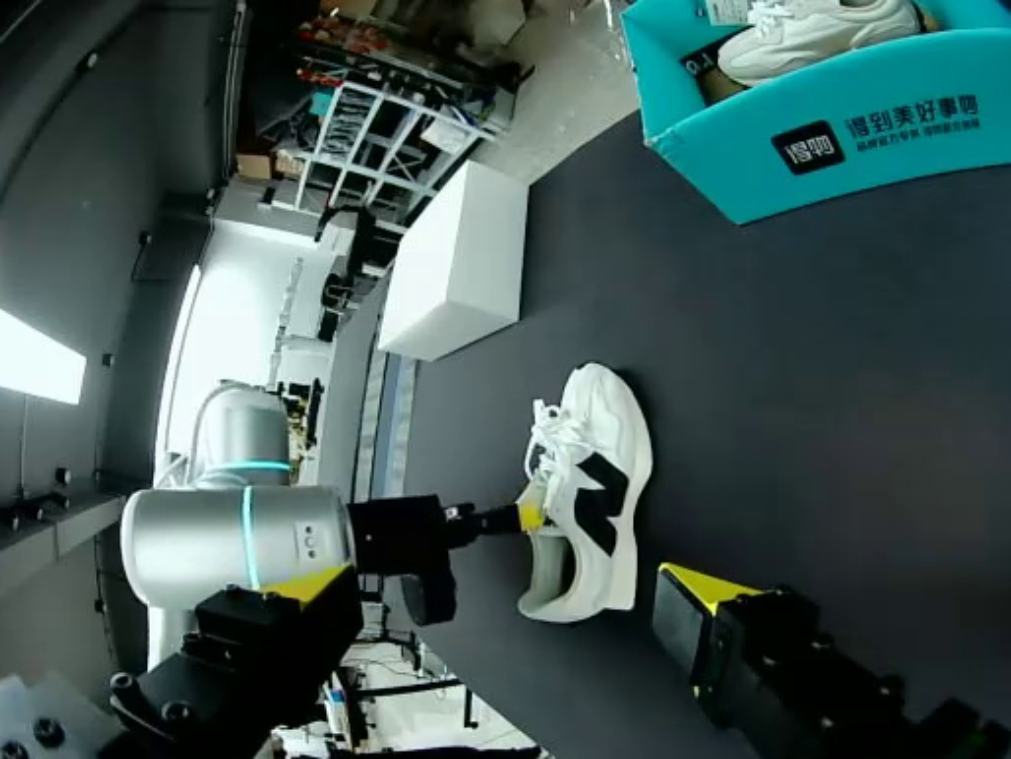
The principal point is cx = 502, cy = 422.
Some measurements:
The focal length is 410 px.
(1) In cm, what is the displacement from the camera's optical center to the shoe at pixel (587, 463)? Use the axes x right, y down, z forward.
Solution: [7.9, 4.3, 41.3]
